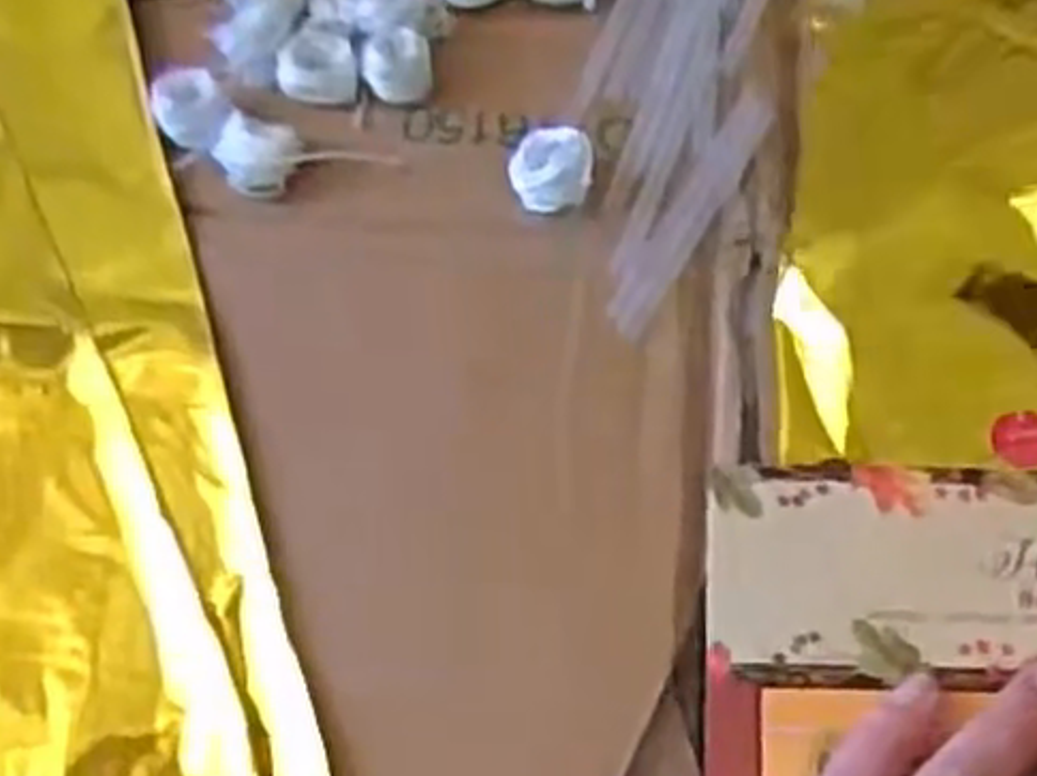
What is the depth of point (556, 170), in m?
0.388
